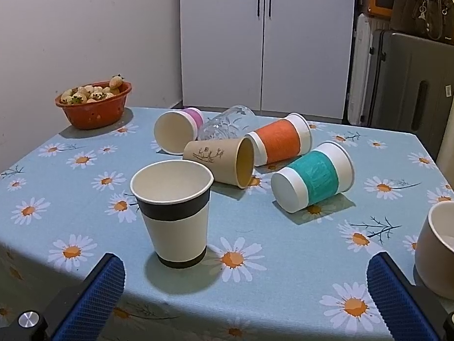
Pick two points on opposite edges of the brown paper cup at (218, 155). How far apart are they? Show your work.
Actual size ≈ 5.5 cm
Endpoints: (218, 140), (218, 181)
Size in the image = 181 - 140 = 41 px
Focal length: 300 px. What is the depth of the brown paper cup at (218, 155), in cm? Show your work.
Distance = focal length × actual size / size in the image = 300 × 5.5 / 41 = 40.2 cm
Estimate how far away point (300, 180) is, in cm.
35.0
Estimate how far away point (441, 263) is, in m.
0.227
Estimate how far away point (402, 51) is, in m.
1.034
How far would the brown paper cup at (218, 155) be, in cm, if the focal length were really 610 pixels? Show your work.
Distance = focal length × actual size / size in the image = 610 × 5.5 / 41 = 81.8 cm
